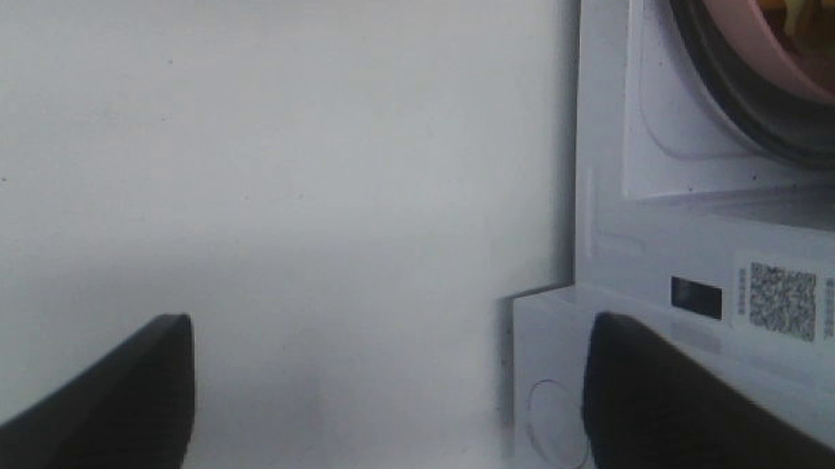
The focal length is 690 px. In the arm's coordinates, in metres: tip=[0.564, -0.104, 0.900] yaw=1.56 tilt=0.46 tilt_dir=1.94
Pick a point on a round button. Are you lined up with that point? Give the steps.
Round button: at (556, 433)
Going straight down, the gripper lands at: (208, 195)
Error right in the image ~ 0.125 m
Error up in the image ~ -0.100 m
Image right, in the arm's axes = (cos(yaw), sin(yaw)) = (cos(1.56), sin(1.56)) = (0.011, 1.000)
Image up, in the arm's axes = (-sin(yaw), cos(yaw)) = (-1.000, 0.011)
Move = error right * image right + error up * image up = 0.125 * (0.011, 1.000) + (-0.100) * (-1.000, 0.011) = (0.101, 0.124) m
Target = tip + move = (0.564, -0.104) + (0.101, 0.124) = (0.665, 0.020) m
Distance to move = sqrt(0.101**2 + 0.124**2) = 0.160 m
Lined up (within 0.02 m)? 0.160 >= 0.02, so no
